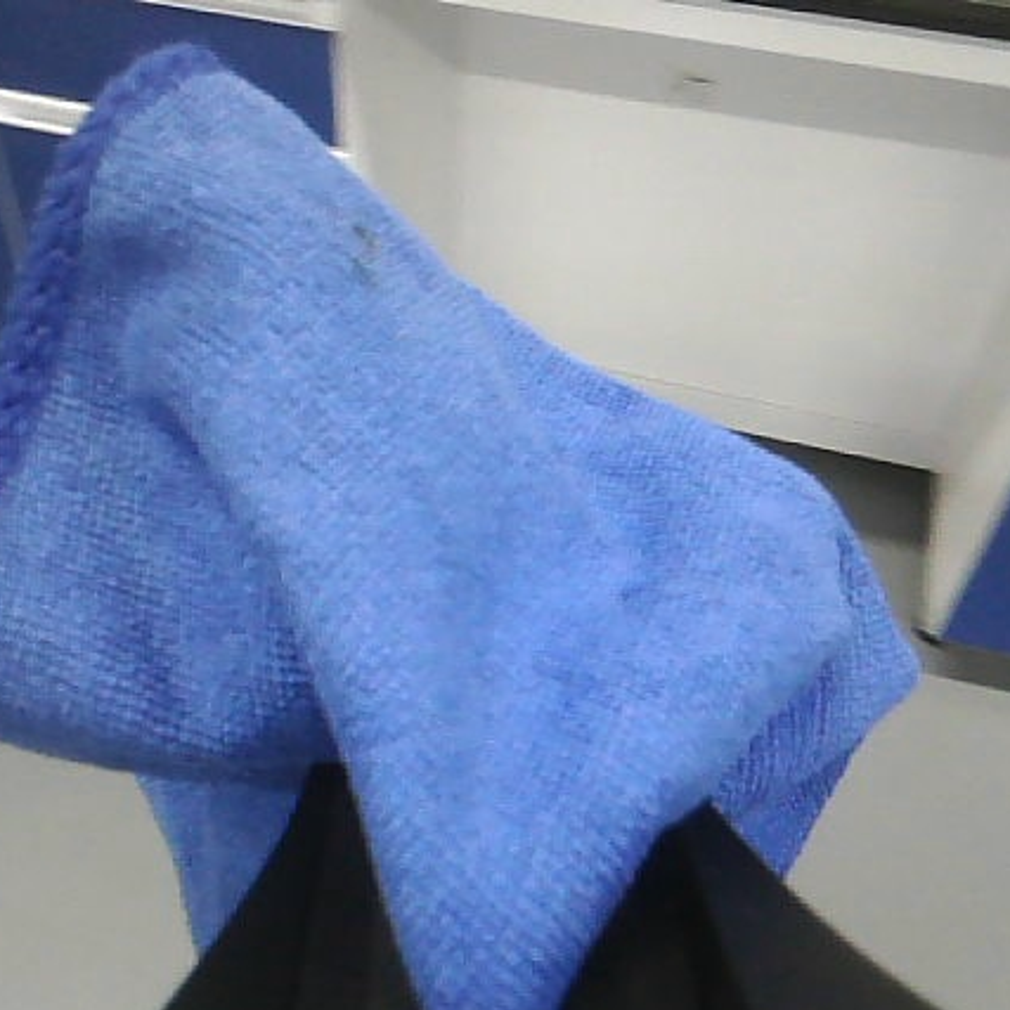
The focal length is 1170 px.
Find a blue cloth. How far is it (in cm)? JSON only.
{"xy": [448, 547], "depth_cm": 10.3}
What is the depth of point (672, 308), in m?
1.564
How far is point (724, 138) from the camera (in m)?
1.377
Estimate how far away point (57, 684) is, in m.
0.104
